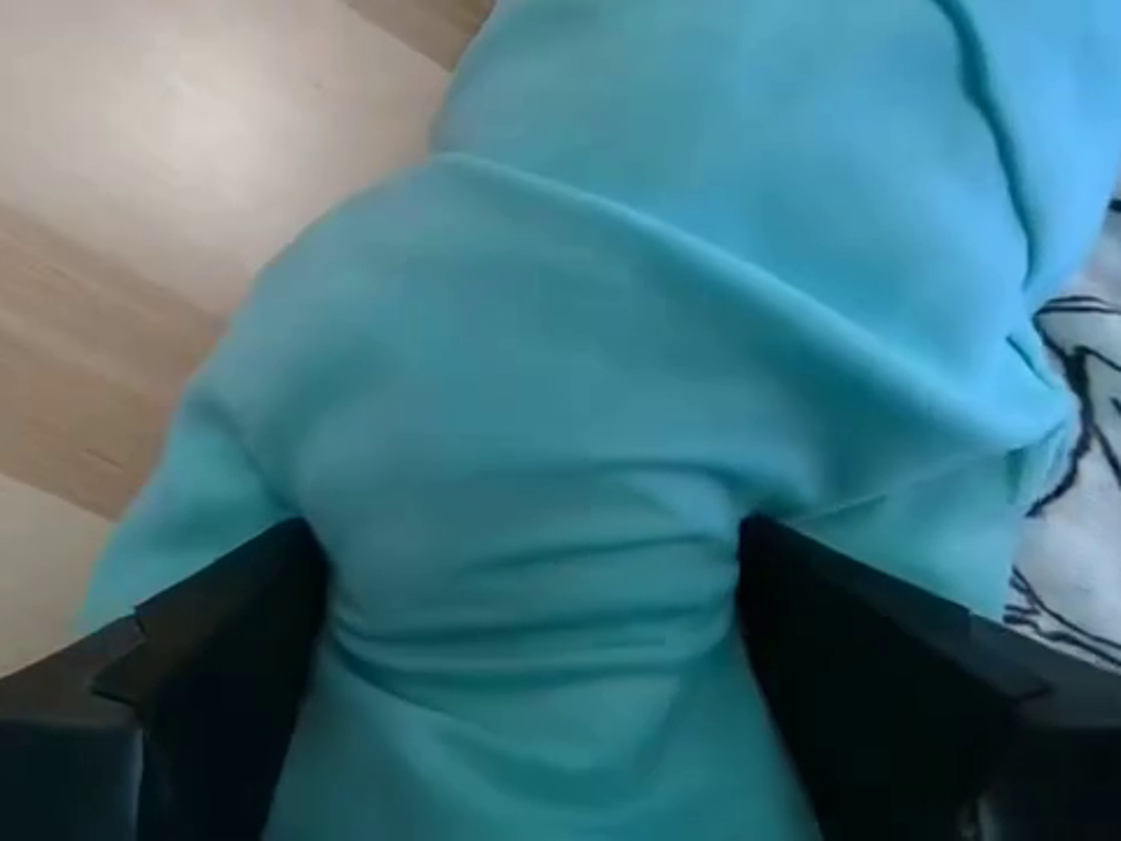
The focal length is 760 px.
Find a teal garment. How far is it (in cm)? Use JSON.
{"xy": [652, 325], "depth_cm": 8.5}
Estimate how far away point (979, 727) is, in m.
0.06
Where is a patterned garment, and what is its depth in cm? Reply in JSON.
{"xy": [1103, 564], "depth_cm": 10.6}
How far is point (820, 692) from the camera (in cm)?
8.4
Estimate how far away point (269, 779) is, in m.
0.09
